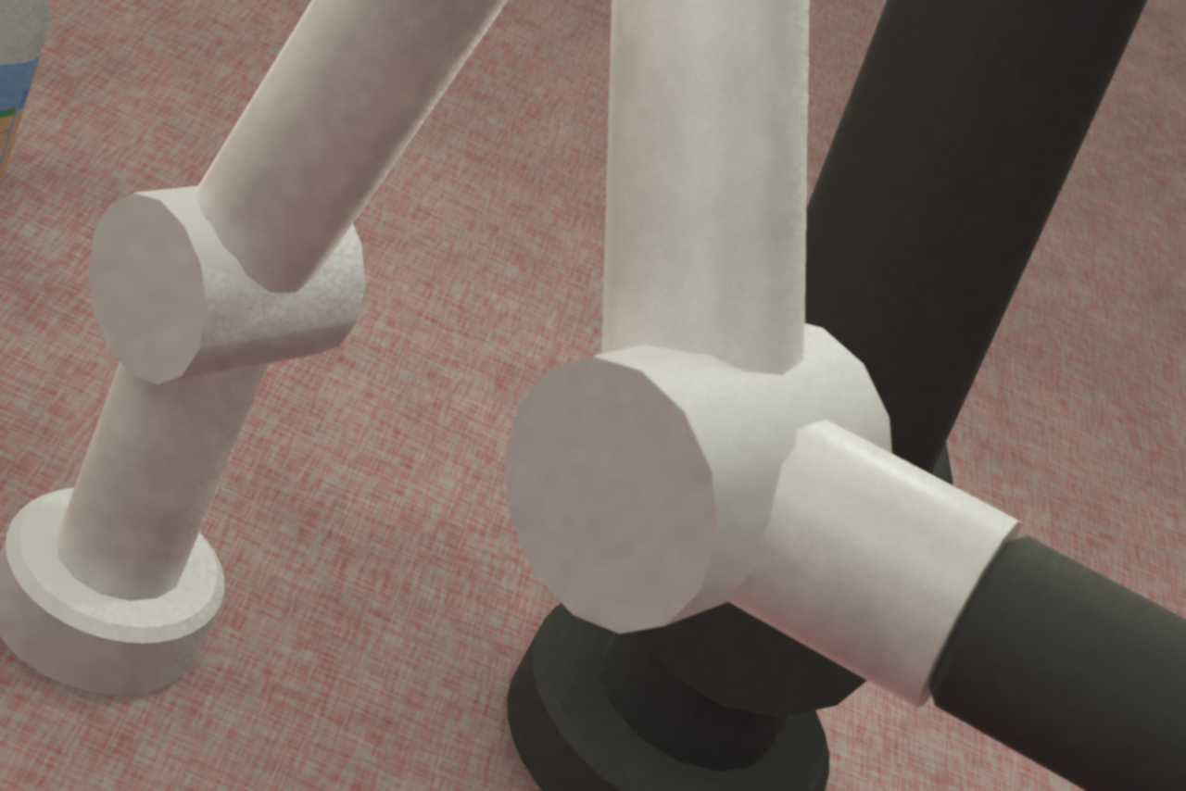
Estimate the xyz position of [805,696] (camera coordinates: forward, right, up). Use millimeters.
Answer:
(740, 77, -109)

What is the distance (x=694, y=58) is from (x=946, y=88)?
202mm

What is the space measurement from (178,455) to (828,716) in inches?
13.69

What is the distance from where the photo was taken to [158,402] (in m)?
0.69

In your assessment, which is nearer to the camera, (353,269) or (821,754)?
(353,269)

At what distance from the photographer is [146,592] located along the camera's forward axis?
2.424 feet

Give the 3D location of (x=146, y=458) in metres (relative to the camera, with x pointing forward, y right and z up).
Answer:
(0.701, -0.153, -0.022)

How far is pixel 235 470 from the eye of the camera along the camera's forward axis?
87.6cm

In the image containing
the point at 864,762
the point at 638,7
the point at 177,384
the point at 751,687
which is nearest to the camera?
the point at 638,7

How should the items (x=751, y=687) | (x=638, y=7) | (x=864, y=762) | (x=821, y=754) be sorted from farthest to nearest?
(x=864, y=762)
(x=821, y=754)
(x=751, y=687)
(x=638, y=7)

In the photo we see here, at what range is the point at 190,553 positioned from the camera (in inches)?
29.46

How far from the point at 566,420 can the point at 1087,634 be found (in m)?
0.12

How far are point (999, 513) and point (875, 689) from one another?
50.6cm

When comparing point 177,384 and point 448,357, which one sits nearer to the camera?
point 177,384

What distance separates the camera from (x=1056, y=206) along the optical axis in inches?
59.16

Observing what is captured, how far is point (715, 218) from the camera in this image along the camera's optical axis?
46.1 centimetres

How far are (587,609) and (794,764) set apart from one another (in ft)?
1.25

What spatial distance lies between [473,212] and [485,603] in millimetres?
324

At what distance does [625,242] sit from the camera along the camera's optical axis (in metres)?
0.47

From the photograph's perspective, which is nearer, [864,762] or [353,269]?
[353,269]

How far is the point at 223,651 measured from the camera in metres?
0.79

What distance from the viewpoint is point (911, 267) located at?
676mm

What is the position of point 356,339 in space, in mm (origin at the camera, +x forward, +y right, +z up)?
(992, -115, 27)
